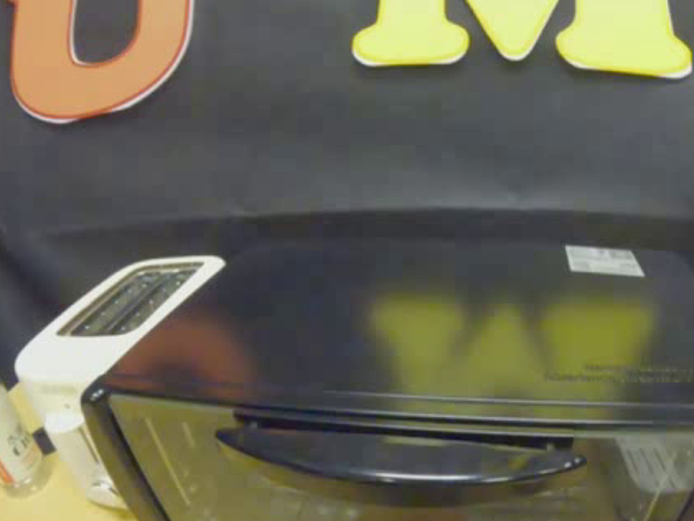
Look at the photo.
depth at the black toaster oven seen at (452,441) (millimeters): 177
depth at the white sticker seen at (605,259) (millimeters): 326
depth at the point at (516,185) (millimeters): 516
depth at the point at (655,121) (millimeters): 467
depth at the point at (660,14) (millimeters): 434
depth at the point at (389,94) (millimeters): 517
